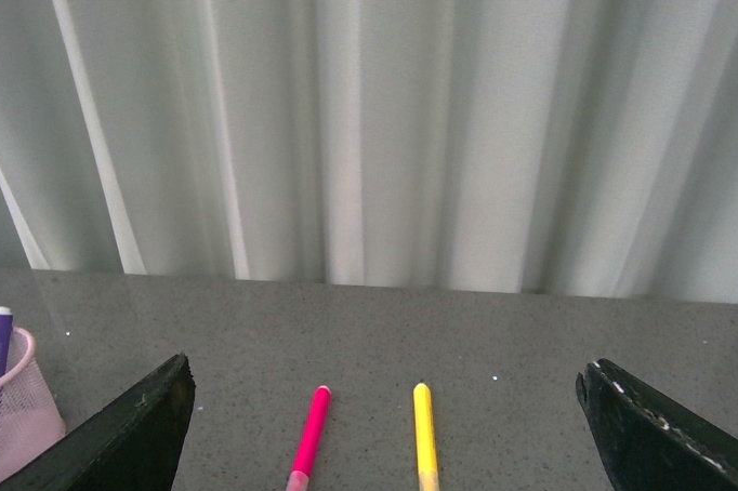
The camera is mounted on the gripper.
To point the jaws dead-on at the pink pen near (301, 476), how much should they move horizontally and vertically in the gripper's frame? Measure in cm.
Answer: Shift 4.1cm to the left and 25.4cm down.
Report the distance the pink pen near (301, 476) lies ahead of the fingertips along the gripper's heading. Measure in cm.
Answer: The pink pen near (301, 476) is 15.8cm ahead.
